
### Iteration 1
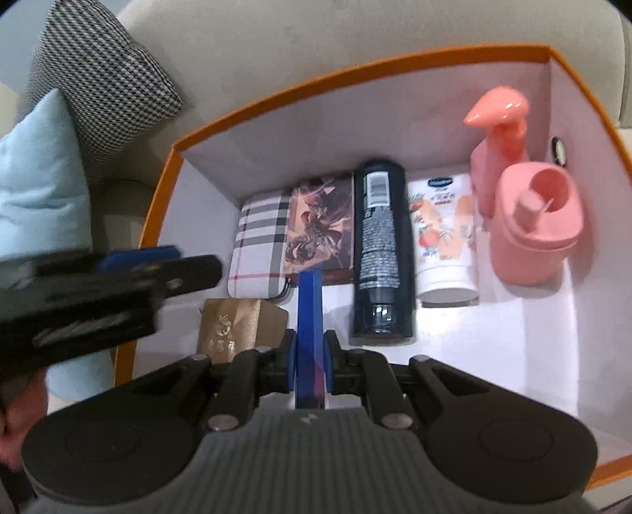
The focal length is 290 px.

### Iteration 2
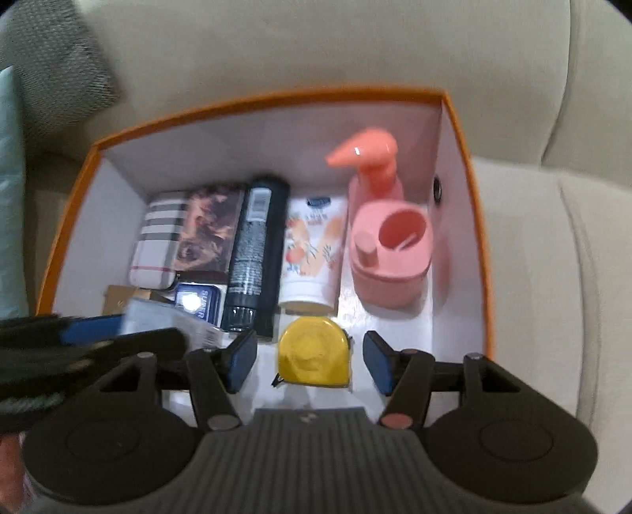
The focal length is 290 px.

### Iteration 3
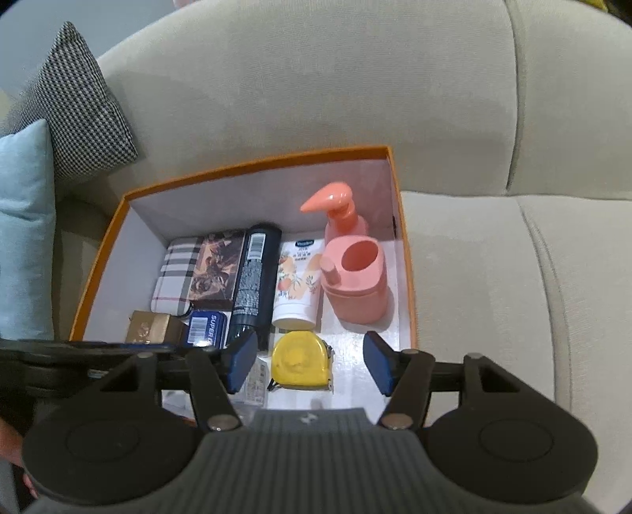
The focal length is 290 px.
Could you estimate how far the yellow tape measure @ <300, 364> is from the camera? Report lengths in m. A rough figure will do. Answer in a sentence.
Seen from the camera, the yellow tape measure @ <300, 364> lies at a depth of 0.25 m.
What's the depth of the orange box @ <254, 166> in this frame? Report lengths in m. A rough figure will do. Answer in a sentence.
The picture puts the orange box @ <254, 166> at a depth of 0.26 m.
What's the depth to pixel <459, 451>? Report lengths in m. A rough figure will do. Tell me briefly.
Pixel <459, 451> appears at a camera distance of 0.05 m.
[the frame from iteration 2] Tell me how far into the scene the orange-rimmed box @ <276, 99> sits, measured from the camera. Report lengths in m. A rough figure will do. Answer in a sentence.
Seen from the camera, the orange-rimmed box @ <276, 99> lies at a depth of 0.18 m.
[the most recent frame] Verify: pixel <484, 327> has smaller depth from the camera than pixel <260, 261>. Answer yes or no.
yes
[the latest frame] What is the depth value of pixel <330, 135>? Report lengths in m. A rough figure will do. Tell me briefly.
The distance between the lens and pixel <330, 135> is 0.33 m.
